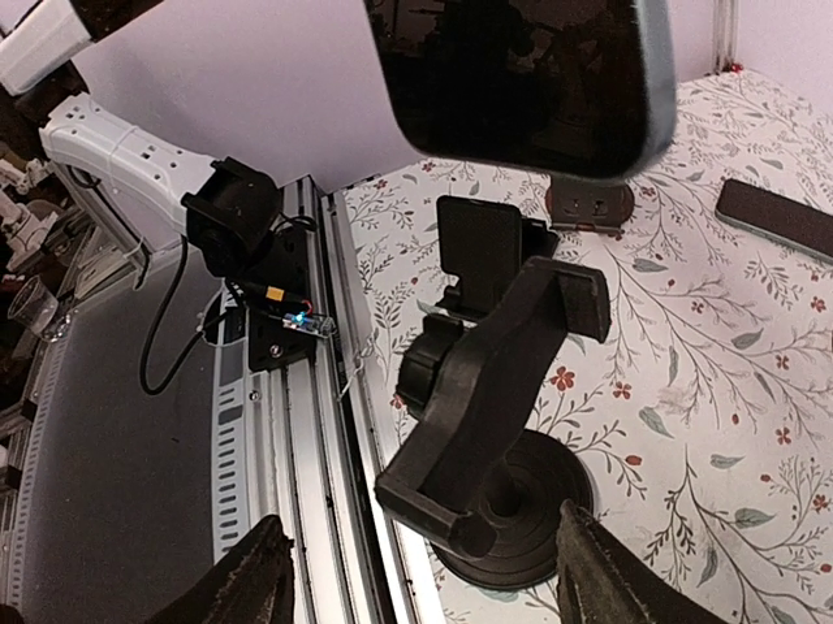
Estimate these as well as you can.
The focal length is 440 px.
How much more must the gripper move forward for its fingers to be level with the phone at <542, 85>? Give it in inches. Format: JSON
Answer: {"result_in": 0.3}
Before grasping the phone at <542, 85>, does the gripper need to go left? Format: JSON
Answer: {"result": false}
